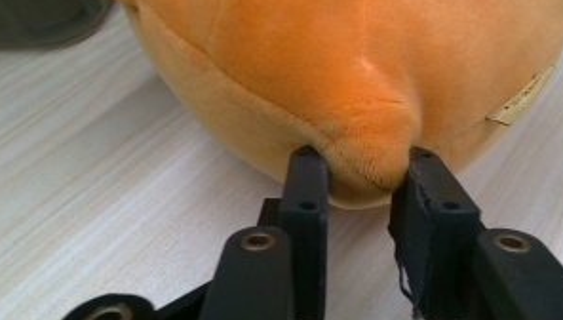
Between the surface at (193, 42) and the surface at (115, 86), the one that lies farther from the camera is the surface at (115, 86).
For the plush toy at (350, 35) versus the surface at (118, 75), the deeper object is the surface at (118, 75).
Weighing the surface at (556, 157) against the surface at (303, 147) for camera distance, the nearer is the surface at (303, 147).
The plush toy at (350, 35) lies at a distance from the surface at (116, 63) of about 14.7 cm.
